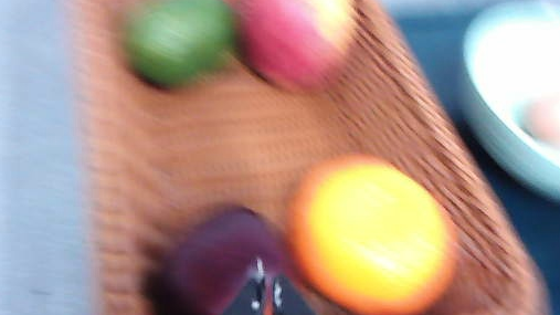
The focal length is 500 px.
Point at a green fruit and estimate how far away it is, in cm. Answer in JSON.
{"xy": [178, 38], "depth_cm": 30.7}
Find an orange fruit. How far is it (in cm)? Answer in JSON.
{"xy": [372, 237], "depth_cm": 23.5}
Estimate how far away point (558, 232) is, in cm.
33.0
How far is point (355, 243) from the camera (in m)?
0.234
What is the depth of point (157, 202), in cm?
28.0
